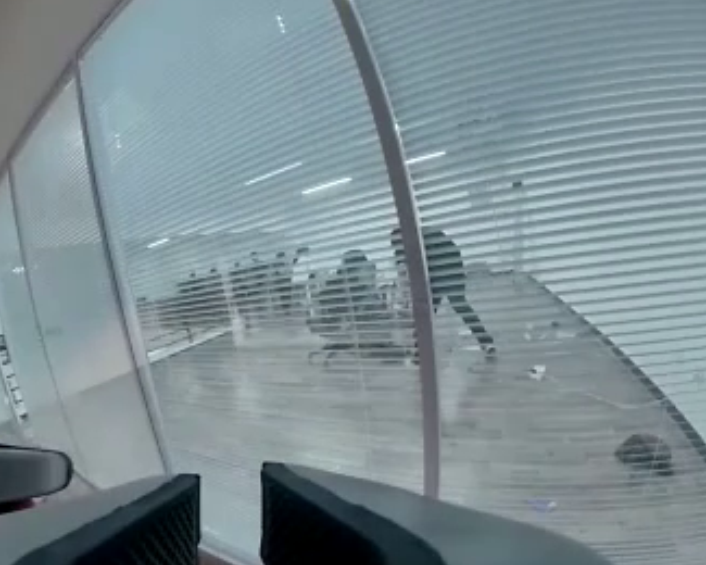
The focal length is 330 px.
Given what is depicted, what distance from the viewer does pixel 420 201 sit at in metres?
0.735

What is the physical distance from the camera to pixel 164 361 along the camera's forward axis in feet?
3.449

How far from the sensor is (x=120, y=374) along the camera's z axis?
1155 millimetres

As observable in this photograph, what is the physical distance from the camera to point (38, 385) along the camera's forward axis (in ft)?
5.243

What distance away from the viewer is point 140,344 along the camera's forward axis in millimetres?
1084

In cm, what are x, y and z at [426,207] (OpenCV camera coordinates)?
(16.1, -15.9, 73.6)

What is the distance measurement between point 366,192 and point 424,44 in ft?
1.161

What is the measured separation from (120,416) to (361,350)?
1.267 m

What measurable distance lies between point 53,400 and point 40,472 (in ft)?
8.048

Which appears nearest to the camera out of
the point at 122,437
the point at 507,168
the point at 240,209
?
the point at 507,168

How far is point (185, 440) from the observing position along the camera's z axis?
1.083m

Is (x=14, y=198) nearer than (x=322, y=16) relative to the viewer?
No

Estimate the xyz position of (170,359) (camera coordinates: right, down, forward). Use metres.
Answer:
(-0.648, 0.284, 1.036)

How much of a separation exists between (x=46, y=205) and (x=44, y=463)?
1852 millimetres

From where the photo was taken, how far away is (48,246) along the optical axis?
1.234m

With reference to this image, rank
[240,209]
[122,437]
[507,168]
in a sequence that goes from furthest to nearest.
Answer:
[122,437] → [240,209] → [507,168]

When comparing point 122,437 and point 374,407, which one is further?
point 122,437

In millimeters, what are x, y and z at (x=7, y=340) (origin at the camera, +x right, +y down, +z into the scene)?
(-2895, 471, 1736)

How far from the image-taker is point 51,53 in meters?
0.923

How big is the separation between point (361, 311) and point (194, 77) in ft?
2.784

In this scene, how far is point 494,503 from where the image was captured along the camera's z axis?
768 mm

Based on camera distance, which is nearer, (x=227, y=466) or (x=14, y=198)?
(x=227, y=466)

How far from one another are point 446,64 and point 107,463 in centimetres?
231.3
